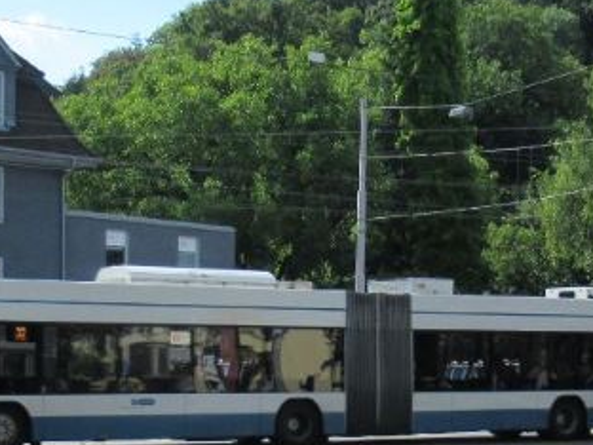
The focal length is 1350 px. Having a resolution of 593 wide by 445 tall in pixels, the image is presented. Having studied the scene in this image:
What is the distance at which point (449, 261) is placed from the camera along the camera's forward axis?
188 feet

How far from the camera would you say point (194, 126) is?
2191 inches

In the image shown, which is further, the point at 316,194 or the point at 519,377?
the point at 316,194

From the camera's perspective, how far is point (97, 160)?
43.1m

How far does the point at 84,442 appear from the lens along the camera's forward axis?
84.6ft

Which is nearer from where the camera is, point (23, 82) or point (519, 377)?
point (519, 377)

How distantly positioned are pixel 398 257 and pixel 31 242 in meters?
19.9

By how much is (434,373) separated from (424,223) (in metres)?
29.2

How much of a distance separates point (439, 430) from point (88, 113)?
36.0 metres

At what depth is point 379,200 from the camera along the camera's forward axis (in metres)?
56.4

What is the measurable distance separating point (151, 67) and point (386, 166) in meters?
11.9

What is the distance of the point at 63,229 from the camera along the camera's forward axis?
43373 millimetres

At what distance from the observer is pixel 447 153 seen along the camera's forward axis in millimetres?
56361

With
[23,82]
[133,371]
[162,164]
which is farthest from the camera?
[162,164]

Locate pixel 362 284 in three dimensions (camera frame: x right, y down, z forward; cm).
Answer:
(169, 160, 3466)

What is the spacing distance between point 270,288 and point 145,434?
414 centimetres

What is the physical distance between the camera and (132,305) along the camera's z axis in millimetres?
24900

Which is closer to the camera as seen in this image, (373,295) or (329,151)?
(373,295)

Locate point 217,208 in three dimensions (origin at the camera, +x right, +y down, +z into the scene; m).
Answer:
(-3.17, -0.56, 54.35)

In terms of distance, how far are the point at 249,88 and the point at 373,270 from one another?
9428 millimetres

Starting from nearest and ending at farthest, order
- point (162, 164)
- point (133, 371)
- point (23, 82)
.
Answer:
point (133, 371) < point (23, 82) < point (162, 164)

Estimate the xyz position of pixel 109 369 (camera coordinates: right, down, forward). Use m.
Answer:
(-3.42, 2.69, 24.48)

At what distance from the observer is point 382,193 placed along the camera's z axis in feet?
185
